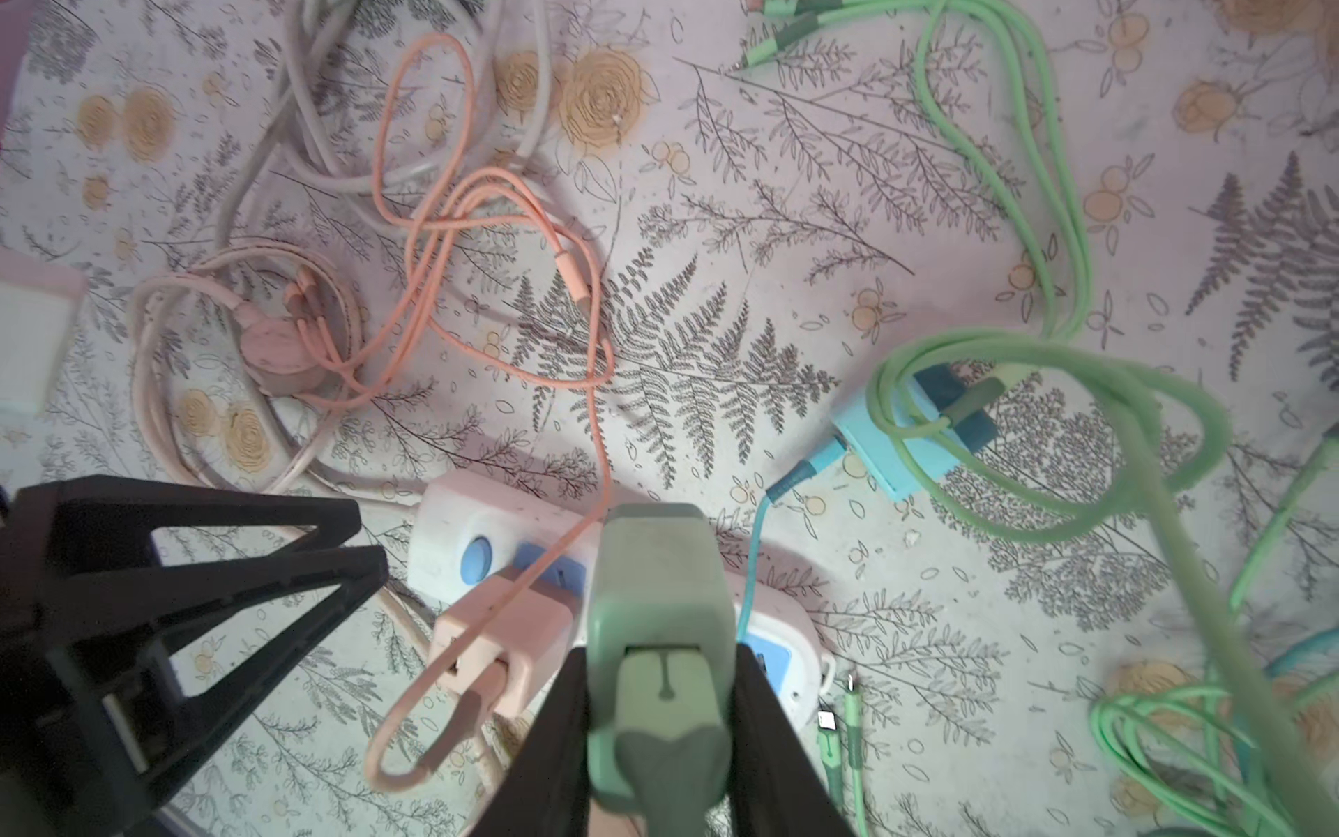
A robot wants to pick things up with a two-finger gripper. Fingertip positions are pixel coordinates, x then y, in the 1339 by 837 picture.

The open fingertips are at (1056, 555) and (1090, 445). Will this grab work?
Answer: Yes

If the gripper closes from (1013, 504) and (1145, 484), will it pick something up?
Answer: No

